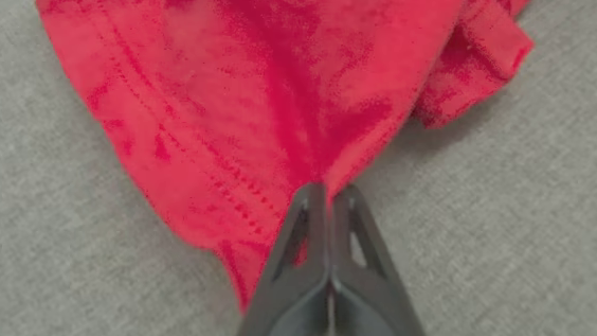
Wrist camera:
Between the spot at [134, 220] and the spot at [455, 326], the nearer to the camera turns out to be the spot at [455, 326].
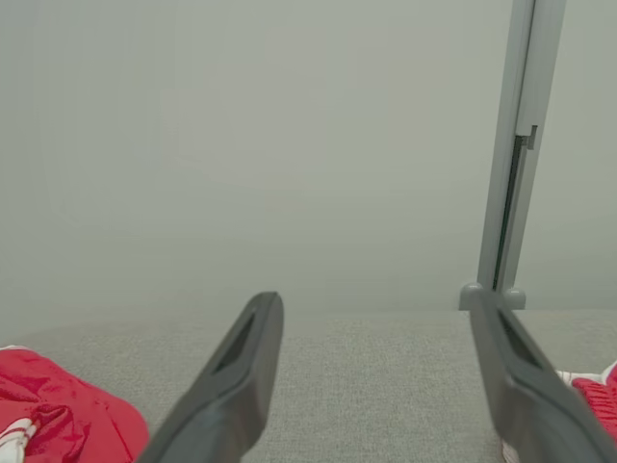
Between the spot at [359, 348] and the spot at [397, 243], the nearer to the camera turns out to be the spot at [359, 348].
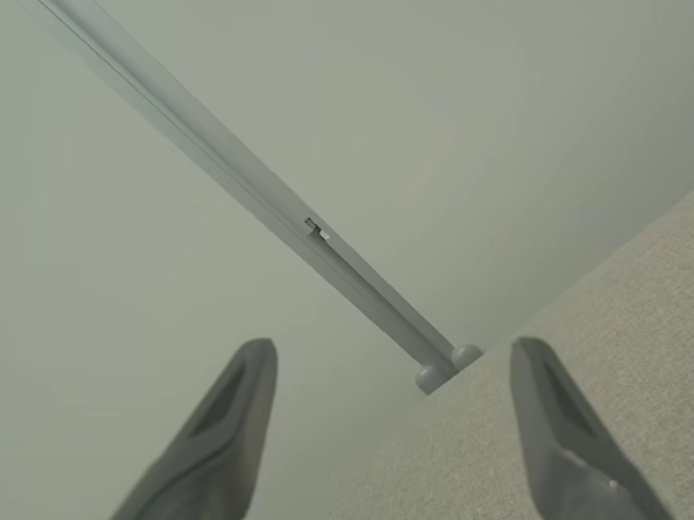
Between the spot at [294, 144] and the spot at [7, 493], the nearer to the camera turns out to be the spot at [294, 144].
